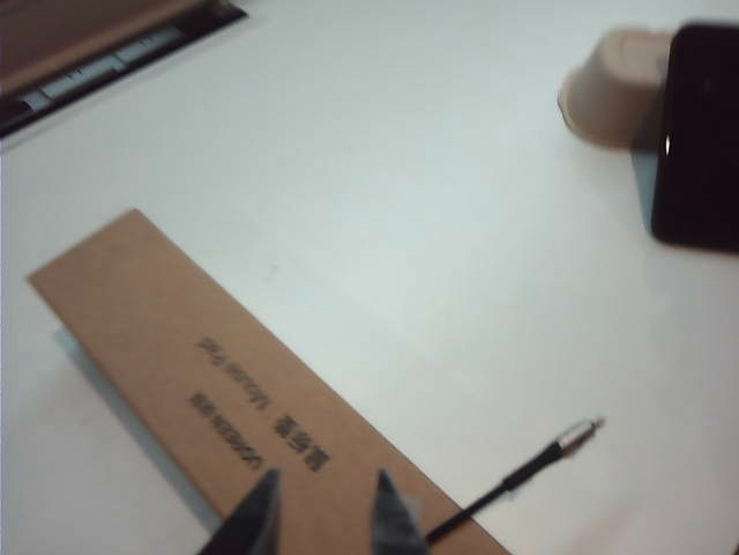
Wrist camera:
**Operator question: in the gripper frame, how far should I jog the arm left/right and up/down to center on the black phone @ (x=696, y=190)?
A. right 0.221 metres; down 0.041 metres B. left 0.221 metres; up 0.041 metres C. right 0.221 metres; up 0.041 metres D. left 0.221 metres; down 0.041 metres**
A. right 0.221 metres; down 0.041 metres

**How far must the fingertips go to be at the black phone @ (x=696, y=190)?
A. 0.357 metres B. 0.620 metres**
A. 0.357 metres

